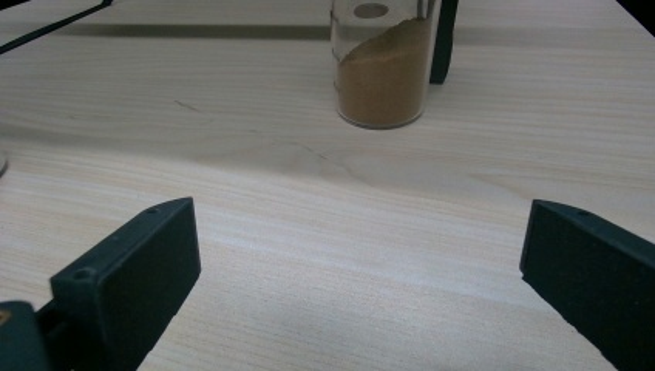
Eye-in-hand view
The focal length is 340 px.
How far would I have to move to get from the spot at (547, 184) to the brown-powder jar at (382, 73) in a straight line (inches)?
5.4 inches.
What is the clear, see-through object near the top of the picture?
A container of brown powder
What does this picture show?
Two dark gripper jaws are open over a pale wood-grain table, with a clear container of brown powder standing beyond them.
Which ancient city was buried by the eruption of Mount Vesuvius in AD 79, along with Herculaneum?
The Roman city of Pompeii was buried by the eruption.
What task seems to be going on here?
Possibly reaching for a container
